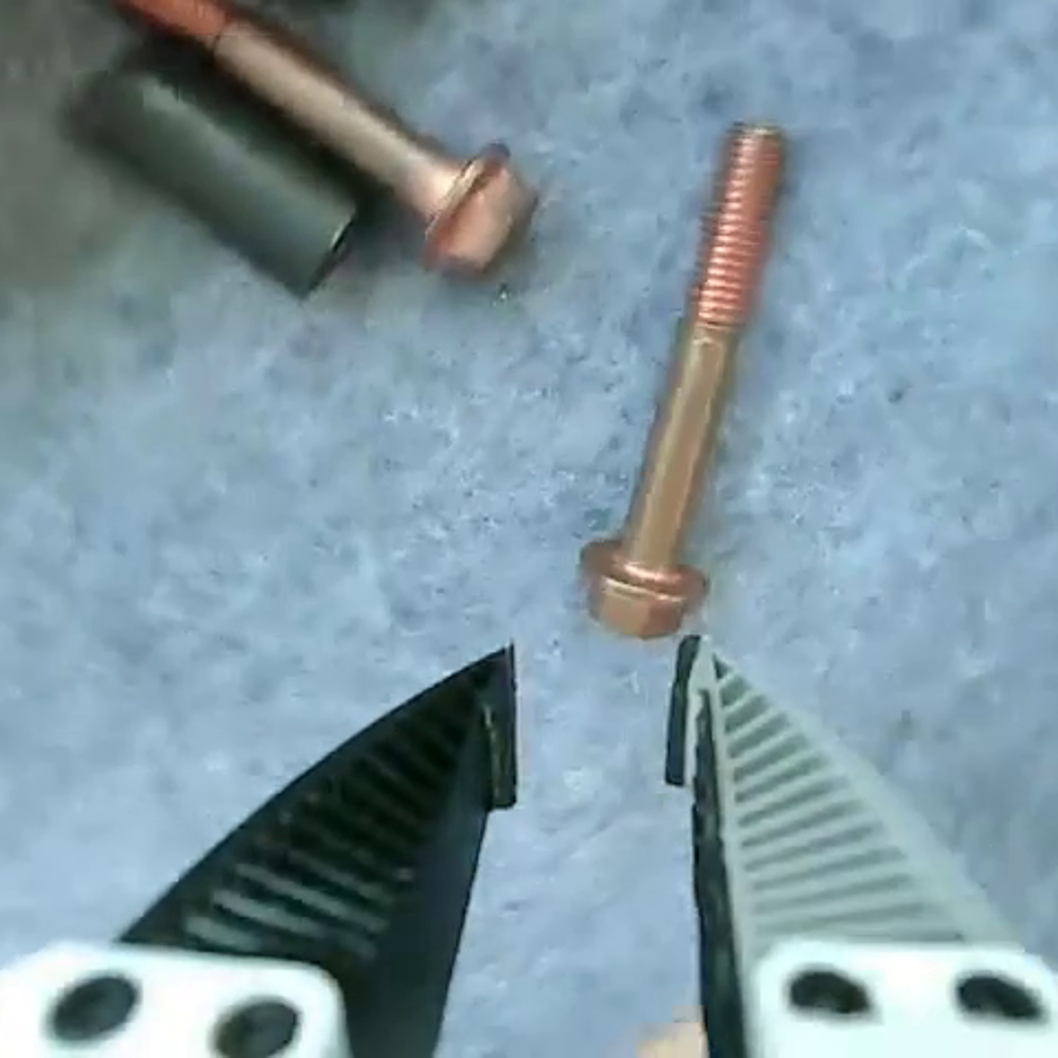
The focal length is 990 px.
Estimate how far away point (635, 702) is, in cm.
16.9
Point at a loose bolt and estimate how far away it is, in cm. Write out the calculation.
Pixel: (682, 422)
Edge pixels: (630, 633), (730, 130)
Span in the image = √((730 − 630)² + (633 − 130)²) = 513 px
Real span ≈ 7.4 cm
Depth = focal length × real span / span in the image = 990 × 7.4 / 513 = 14.3 cm
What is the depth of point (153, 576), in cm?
16.5
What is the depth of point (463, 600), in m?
0.164
